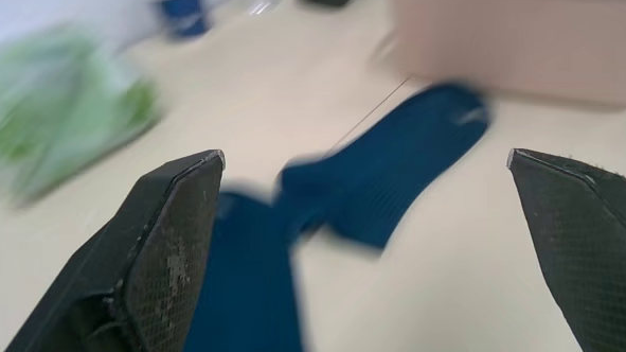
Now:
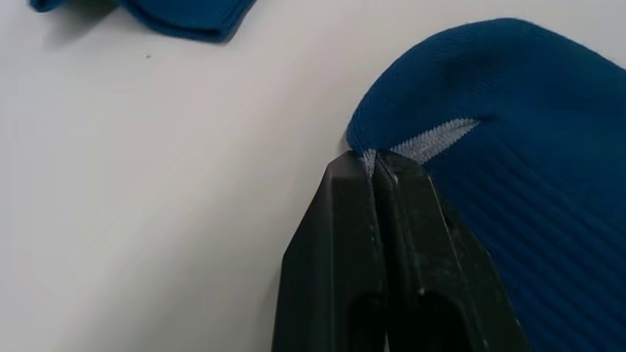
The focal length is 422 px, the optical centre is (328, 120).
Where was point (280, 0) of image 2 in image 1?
[412, 231]
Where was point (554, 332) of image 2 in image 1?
out of view
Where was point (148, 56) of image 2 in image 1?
[344, 261]
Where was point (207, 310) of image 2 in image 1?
out of view
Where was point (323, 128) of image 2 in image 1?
[438, 318]
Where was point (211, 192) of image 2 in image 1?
[382, 346]
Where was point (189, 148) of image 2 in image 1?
[369, 320]
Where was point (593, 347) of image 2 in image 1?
out of view
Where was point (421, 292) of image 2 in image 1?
out of view
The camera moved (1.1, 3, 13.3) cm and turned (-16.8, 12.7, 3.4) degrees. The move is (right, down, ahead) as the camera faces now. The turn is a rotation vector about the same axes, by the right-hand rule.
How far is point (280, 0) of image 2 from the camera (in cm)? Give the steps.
Same point in image 1: (412, 231)
Lens distortion: small
Corrected for the turn = (412, 231) rotated by (16.8, -12.7, -3.4) degrees = (318, 101)
Disparity in y = 101 − 0 = 101 px
Pixels from centre = 101 − 120 = -19 px
Depth = (focal length × move down − pixels from centre × move ahead) / disparity = (422 × 3 − (-19) × 13.3) / 101 = (1266 − (-252.7)) / 101 = 1518.7 / 101 = 15.0 cm
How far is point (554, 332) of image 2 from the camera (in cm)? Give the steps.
Same point in image 1: out of view, so can't triangulate
Depth ≈ 7.7 cm
